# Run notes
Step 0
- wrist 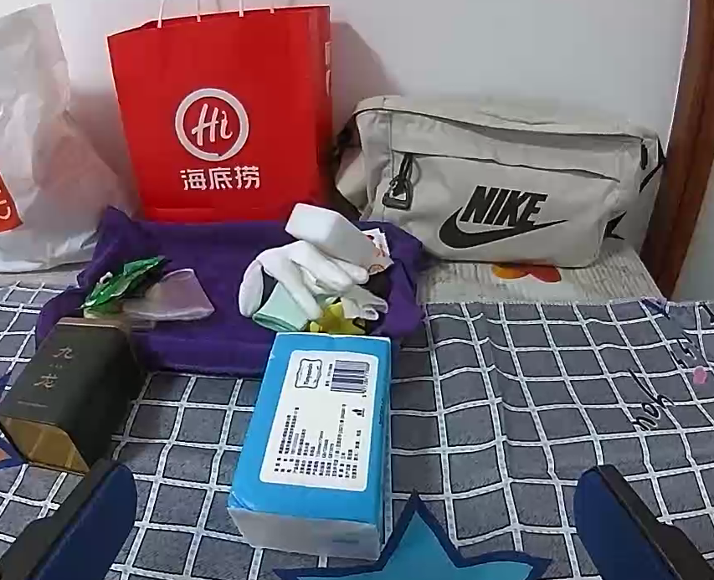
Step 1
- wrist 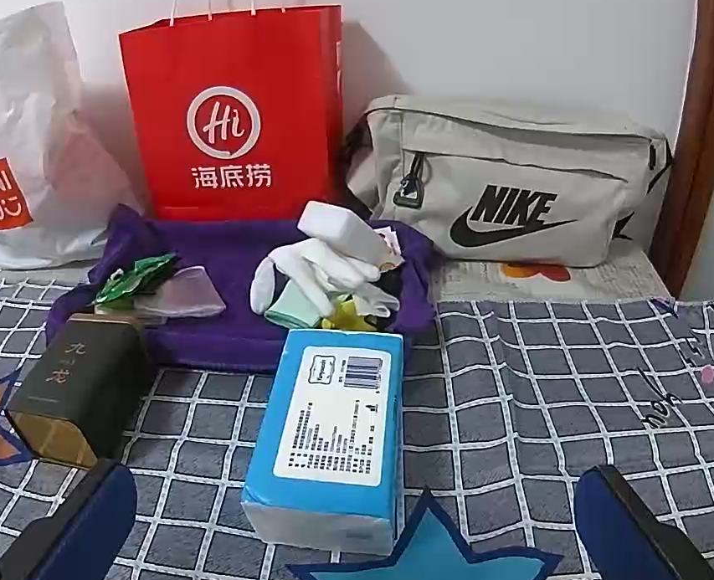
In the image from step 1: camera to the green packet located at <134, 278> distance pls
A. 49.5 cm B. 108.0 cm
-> A
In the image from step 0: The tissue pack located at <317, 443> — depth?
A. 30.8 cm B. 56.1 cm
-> A
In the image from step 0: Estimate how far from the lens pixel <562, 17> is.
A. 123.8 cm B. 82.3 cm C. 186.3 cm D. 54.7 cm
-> D
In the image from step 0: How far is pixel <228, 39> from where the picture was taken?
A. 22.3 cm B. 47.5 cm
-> B
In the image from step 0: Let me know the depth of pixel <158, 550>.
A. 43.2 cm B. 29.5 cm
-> B
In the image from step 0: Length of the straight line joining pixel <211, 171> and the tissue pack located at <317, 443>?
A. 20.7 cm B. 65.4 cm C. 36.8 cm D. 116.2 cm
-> C
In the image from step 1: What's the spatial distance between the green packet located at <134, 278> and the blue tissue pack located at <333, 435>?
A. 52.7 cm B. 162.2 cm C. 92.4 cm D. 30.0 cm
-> D
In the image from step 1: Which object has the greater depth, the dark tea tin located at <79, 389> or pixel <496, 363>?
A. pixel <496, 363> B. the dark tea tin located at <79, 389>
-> A
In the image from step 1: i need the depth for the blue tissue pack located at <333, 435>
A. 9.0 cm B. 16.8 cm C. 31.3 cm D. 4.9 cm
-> C
